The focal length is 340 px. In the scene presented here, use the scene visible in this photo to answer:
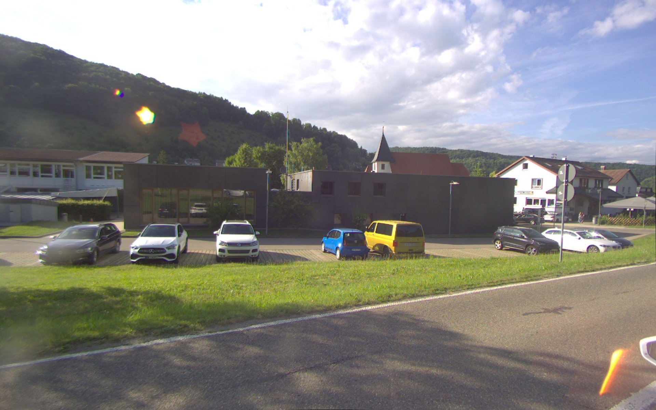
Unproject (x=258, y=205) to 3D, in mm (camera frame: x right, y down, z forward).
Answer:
(-6058, -172, 28297)

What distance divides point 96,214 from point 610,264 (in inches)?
1563

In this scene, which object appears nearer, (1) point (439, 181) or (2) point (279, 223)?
(2) point (279, 223)

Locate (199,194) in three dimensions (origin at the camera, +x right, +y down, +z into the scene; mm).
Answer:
(-13970, -1283, 35836)

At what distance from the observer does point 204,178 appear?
2692cm

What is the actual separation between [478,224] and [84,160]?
1837 inches

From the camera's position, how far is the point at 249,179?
27976mm

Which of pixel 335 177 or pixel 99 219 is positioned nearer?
pixel 335 177

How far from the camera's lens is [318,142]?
70755 mm

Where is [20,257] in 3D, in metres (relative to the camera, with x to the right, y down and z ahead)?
(-13.02, 2.03, 14.12)

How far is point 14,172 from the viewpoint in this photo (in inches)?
1561

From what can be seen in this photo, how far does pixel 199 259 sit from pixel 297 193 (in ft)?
42.8

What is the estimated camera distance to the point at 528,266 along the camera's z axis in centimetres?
884

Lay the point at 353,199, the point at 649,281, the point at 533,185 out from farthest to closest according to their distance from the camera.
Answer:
the point at 533,185 → the point at 353,199 → the point at 649,281

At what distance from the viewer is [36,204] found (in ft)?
91.2

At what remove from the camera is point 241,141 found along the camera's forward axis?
55987 mm

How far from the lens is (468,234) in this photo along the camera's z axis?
30980 millimetres

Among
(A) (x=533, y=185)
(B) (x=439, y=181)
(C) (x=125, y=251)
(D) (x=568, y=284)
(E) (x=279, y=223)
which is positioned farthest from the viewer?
(A) (x=533, y=185)

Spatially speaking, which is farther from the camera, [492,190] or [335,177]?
[492,190]

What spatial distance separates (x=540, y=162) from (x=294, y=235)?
4854 cm

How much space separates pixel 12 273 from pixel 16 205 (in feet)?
73.9

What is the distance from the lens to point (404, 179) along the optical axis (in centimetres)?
3211

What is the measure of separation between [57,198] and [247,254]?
2834 centimetres
